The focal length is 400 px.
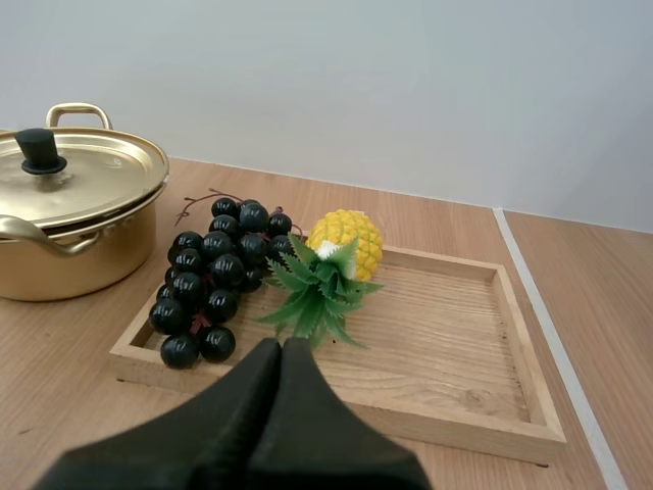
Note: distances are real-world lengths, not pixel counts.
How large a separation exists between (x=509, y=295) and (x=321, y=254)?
155mm

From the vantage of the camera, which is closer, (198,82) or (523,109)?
(523,109)

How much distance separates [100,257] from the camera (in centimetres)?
27.6

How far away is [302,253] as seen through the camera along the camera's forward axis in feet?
0.85

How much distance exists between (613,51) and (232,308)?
41.0cm

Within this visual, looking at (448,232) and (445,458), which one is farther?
(448,232)

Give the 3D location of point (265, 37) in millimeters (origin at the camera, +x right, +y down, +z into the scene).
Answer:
(-64, -215, 398)

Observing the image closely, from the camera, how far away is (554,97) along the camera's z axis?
394mm

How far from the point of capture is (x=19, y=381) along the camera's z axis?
0.23 meters

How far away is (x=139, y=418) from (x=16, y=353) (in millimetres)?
97

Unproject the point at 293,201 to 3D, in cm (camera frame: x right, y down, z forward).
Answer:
(-3.9, -5.2, 43.7)

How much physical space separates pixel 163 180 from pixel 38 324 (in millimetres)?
130

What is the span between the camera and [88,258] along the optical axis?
0.27m

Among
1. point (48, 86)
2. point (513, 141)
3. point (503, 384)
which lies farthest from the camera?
point (48, 86)

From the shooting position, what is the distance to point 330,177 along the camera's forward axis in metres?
0.48

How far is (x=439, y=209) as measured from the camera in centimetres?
45.9

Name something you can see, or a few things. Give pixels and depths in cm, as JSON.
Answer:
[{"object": "wooden tray", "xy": [439, 347], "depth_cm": 27.7}, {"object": "gold pot", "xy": [61, 239], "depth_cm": 24.2}, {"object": "small yellow pineapple", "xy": [345, 239], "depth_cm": 27.4}]

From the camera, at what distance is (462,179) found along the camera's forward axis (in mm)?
459
